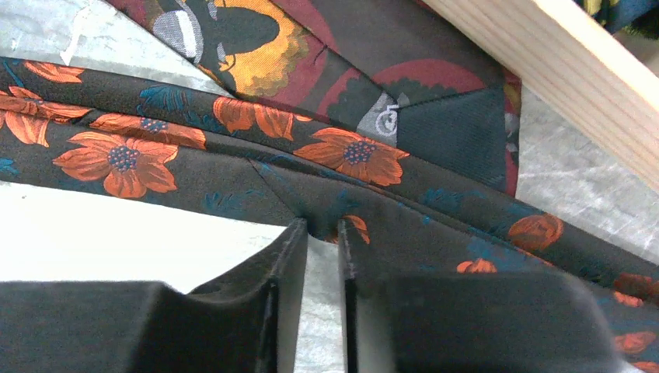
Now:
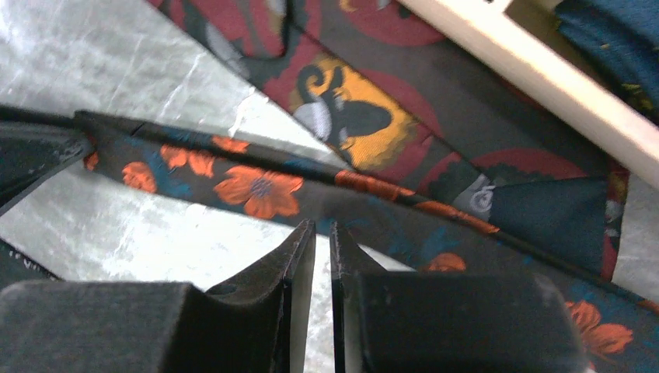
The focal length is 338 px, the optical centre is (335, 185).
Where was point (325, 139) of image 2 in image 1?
[197, 60]
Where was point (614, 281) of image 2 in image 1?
[516, 202]
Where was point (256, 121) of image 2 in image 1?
[101, 40]
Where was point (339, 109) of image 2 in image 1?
[213, 18]
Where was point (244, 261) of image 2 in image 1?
[103, 239]
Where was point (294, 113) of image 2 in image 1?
[151, 27]
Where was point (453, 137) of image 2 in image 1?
[349, 50]
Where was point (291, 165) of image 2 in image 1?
[151, 97]
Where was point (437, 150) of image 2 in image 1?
[334, 66]
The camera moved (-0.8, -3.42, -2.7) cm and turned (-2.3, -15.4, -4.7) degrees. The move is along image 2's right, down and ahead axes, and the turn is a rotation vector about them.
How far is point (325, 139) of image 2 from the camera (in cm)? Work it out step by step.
Same point in image 1: (197, 60)
Lens distortion: small
Without the rotation = (197, 60) rotated by (2.3, 15.4, 4.7) degrees = (304, 46)
Parallax in y = 46 - 139 = -93 px
Pixels from centre = 46 - 185 = -139 px
Depth = (focal length · move down - pixels from centre · move ahead) / parallax = (338 · (-3.42) - (-139) · (-2.7)) / (-93) = (-1155.96 - 375.3) / (-93) = -1531.26 / (-93) = 16.5 cm
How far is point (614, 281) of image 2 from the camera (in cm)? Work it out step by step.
Same point in image 1: (516, 202)
Lens distortion: small
Without the rotation = (516, 202) rotated by (2.3, 15.4, 4.7) degrees = (654, 213)
Parallax in y = 213 - 281 = -68 px
Pixels from centre = 213 - 185 = 28 px
Depth = (focal length · move down - pixels from centre · move ahead) / parallax = (338 · (-3.42) - 28 · (-2.7)) / (-68) = (-1155.96 - (-75.6)) / (-68) = -1080.36 / (-68) = 15.9 cm
